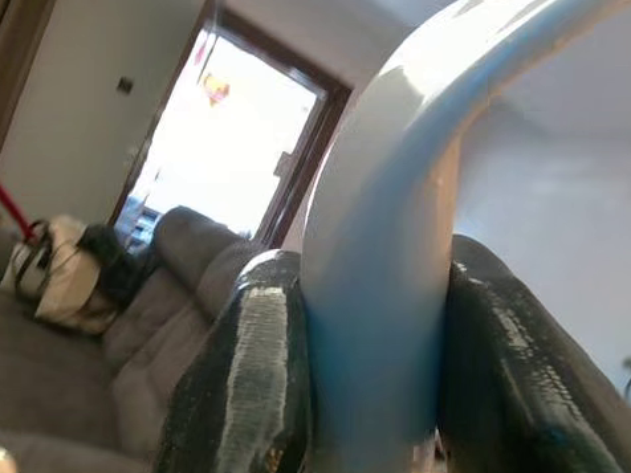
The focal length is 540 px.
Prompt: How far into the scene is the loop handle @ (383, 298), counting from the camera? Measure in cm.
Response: roughly 7.1 cm

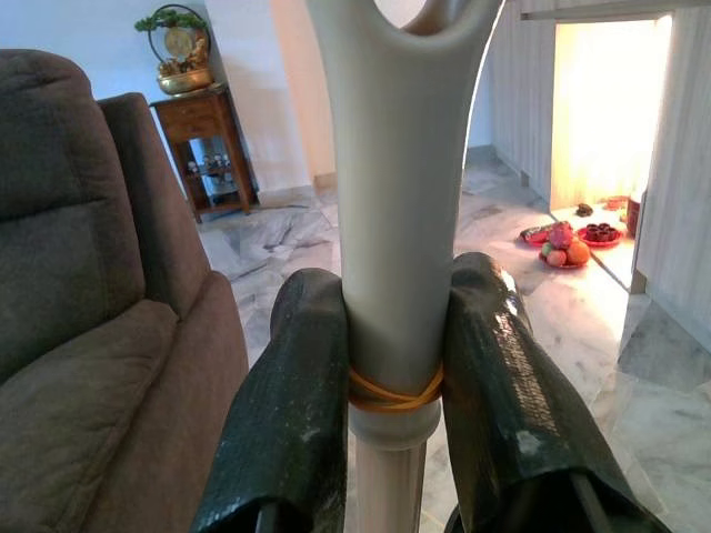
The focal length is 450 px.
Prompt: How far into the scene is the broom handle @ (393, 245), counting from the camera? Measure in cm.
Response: roughly 7.5 cm

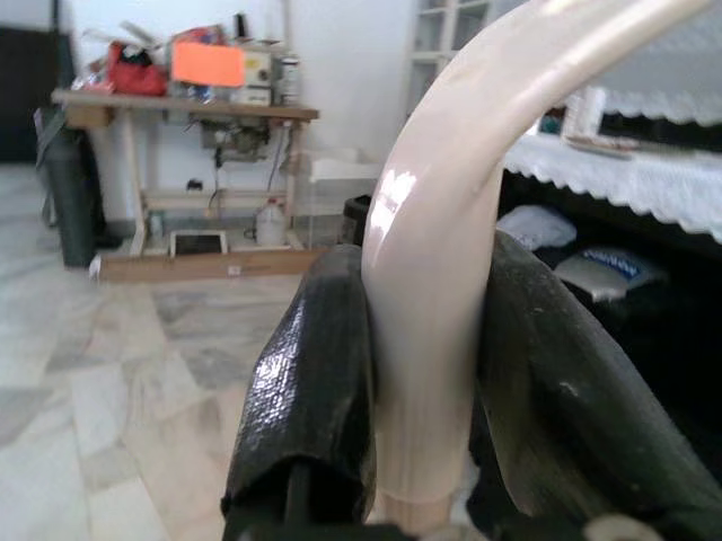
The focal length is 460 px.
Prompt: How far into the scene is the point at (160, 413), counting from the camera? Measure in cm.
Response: roughly 118.2 cm

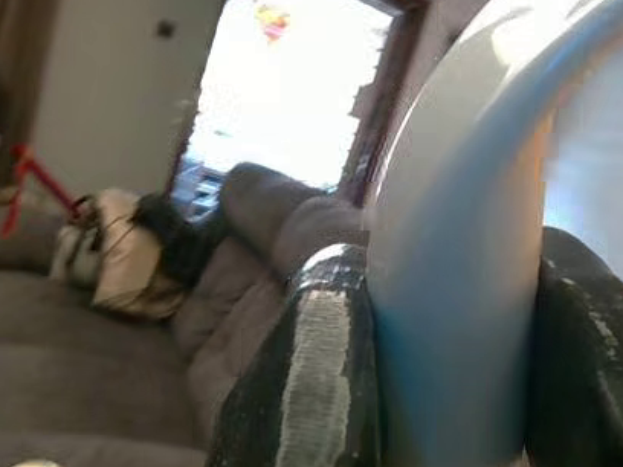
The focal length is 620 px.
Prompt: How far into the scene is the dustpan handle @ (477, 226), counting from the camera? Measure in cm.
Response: roughly 6.7 cm

